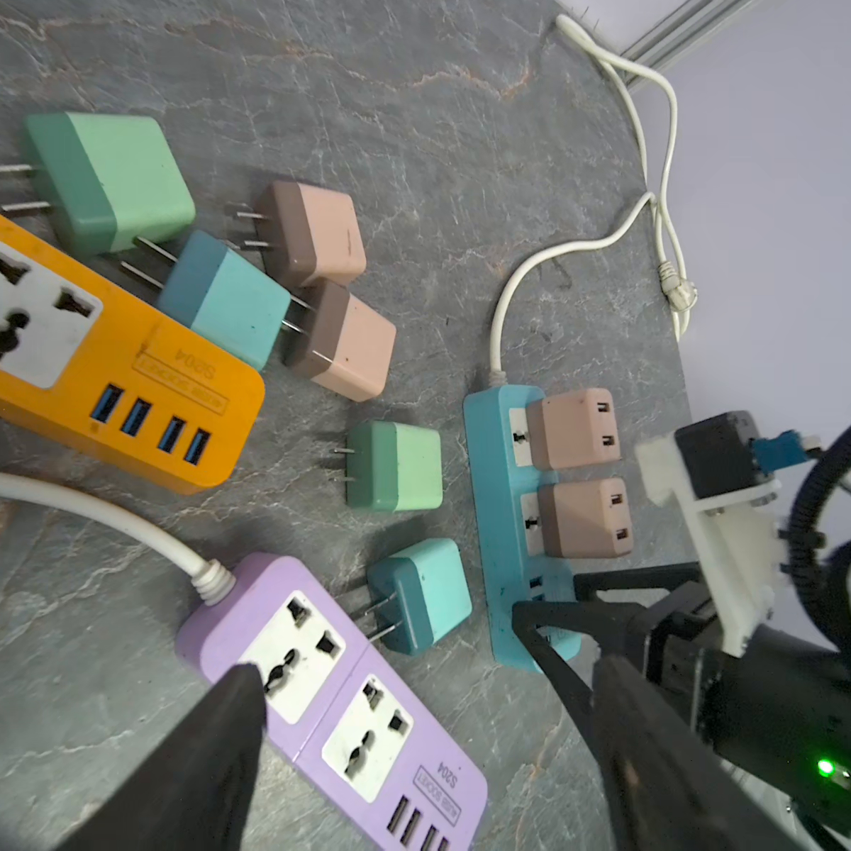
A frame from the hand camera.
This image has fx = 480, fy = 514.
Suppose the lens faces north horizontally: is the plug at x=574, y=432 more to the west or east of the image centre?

East

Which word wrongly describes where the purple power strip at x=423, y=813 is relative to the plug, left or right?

Right

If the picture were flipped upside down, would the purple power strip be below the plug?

No

